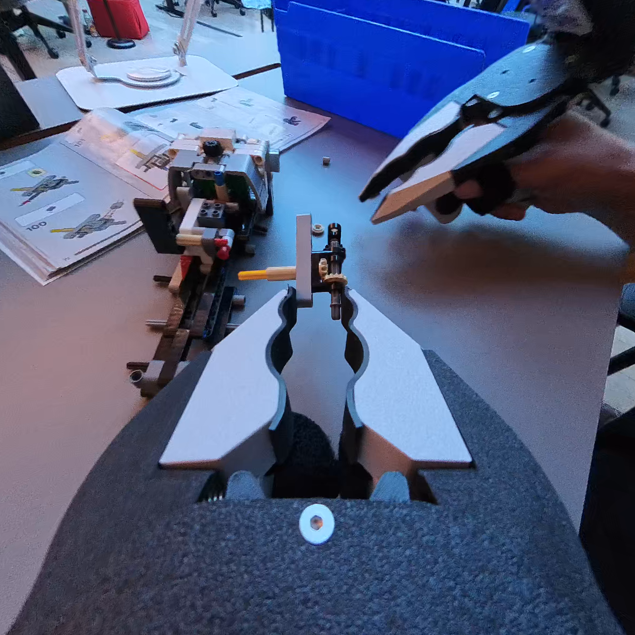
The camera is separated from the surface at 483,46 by 427 millimetres.
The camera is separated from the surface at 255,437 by 67 millimetres.
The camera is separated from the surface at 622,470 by 234 millimetres.
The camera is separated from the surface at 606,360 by 209 millimetres.
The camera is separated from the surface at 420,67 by 327 millimetres.
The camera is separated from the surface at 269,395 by 79 millimetres.
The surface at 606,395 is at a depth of 970 millimetres.
